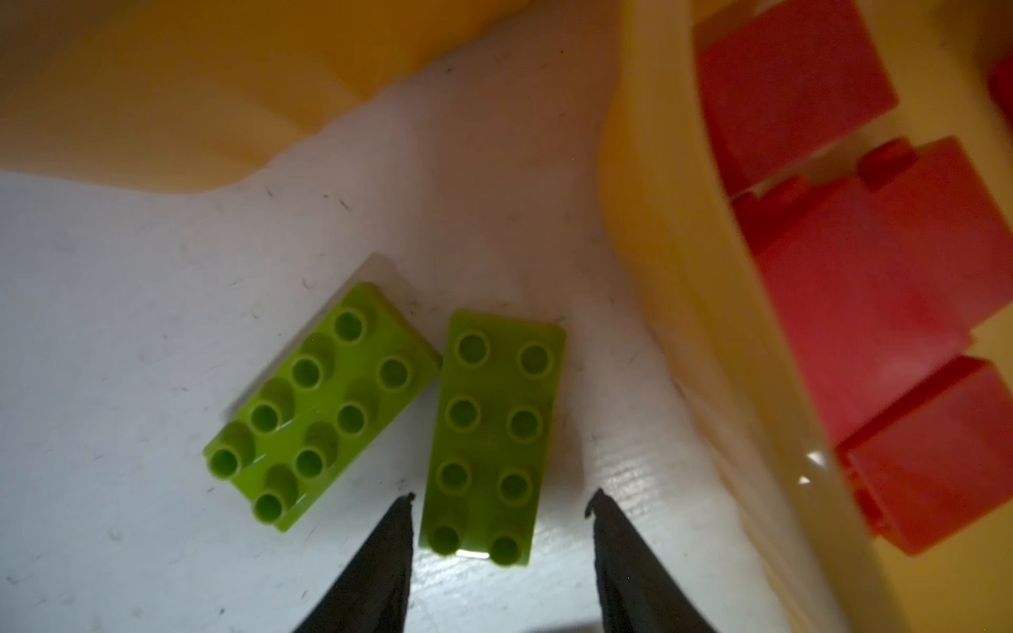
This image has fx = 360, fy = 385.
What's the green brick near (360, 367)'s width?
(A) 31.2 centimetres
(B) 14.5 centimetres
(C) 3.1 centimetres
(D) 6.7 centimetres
C
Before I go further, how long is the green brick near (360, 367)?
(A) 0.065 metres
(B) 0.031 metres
A
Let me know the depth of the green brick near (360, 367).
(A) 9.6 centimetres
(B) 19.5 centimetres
A
